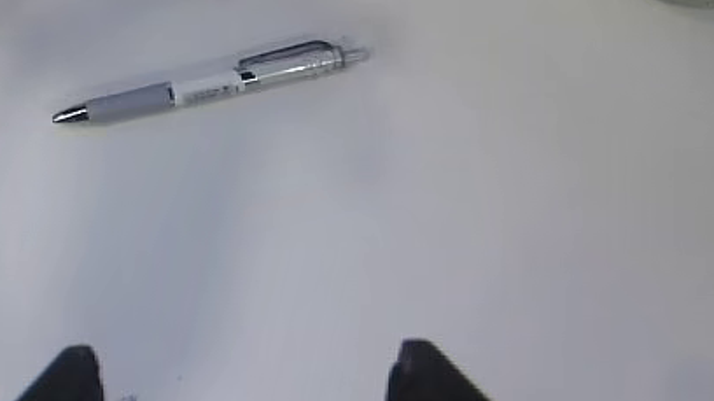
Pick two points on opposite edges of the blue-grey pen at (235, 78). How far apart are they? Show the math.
Real span ≈ 14.7 cm
Edges: (57, 123), (359, 48)
Span in the image = √((359 - 57)² + (123 - 48)²) = 311 px
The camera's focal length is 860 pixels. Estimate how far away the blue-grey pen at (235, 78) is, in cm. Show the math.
Distance = focal length × real span / span in the image = 860 × 14.7 / 311 = 40.6 cm
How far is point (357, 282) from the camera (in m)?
0.400
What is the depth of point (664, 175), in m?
0.419
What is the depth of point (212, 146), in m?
0.401
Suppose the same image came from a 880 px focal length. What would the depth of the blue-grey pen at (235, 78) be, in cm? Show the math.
Distance = focal length × real span / span in the image = 880 × 14.7 / 311 = 41.6 cm
